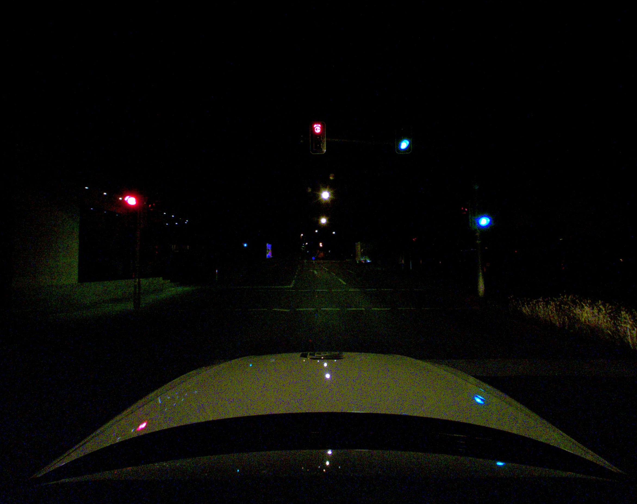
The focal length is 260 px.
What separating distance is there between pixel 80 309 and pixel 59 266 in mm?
1231

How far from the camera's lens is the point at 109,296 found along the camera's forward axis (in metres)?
8.39

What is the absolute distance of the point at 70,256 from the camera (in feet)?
23.4

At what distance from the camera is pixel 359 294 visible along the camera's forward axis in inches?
393

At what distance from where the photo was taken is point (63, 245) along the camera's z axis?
6.94 metres

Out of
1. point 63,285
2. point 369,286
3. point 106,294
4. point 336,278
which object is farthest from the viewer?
point 336,278

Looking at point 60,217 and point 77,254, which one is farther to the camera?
point 77,254

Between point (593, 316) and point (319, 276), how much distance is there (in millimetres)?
14291

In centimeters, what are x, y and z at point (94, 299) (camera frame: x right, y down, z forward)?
(-660, 138, 782)

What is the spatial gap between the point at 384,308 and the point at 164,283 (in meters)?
9.28

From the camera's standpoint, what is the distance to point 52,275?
6.64 metres

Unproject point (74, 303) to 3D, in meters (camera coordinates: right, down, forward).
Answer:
(-6.64, 1.39, 7.21)

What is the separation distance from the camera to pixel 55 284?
674 cm

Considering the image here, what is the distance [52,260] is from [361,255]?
27638mm

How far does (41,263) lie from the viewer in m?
6.39

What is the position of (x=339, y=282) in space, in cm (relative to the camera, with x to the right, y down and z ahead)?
(121, 163, 1445)

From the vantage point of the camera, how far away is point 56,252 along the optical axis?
22.2ft

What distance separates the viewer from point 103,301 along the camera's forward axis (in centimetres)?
819

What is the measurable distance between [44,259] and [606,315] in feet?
40.4

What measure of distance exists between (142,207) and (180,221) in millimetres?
3881

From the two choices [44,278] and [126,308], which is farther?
[126,308]

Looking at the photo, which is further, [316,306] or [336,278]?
[336,278]

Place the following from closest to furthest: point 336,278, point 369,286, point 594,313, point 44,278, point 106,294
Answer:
point 594,313 < point 44,278 < point 106,294 < point 369,286 < point 336,278
